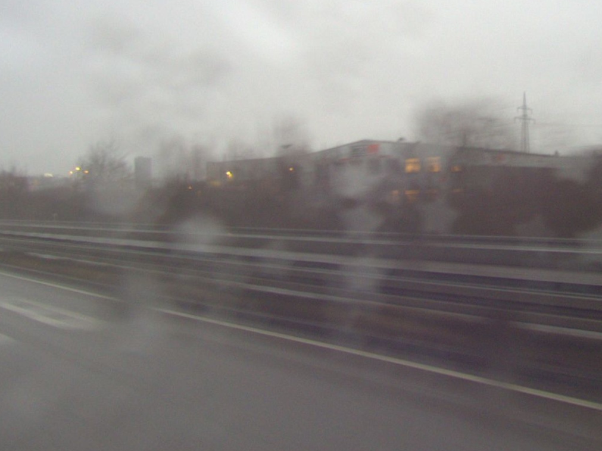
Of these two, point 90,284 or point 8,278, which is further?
point 8,278

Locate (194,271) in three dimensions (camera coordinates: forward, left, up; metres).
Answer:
(11.00, 1.84, -0.79)

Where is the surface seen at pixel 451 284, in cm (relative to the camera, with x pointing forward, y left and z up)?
(734, -189, -73)

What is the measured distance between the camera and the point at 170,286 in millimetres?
12625

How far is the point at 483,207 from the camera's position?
83.2 ft

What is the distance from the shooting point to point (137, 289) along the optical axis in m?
12.4

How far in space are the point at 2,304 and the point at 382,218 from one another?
1751 centimetres

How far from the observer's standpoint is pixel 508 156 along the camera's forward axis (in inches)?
1042

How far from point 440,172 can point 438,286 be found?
1908cm

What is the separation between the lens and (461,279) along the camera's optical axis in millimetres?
7314

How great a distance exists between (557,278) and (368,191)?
79.8ft

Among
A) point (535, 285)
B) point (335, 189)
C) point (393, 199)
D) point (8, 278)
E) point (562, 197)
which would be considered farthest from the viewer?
point (335, 189)

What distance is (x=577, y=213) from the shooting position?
19.4m

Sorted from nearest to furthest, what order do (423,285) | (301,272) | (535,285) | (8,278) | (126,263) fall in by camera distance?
(535,285) → (423,285) → (301,272) → (126,263) → (8,278)

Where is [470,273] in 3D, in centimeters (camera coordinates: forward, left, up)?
(689, -202, -57)

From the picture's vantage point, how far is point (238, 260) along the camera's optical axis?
11.5 metres

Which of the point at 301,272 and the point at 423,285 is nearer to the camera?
the point at 423,285

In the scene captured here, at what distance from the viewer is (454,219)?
23.8 m

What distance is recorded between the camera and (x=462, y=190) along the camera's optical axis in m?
27.4

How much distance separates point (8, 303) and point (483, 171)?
63.8 feet

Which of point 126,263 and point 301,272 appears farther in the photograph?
point 126,263

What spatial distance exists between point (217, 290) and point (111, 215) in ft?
146

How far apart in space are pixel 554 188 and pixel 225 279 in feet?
49.4
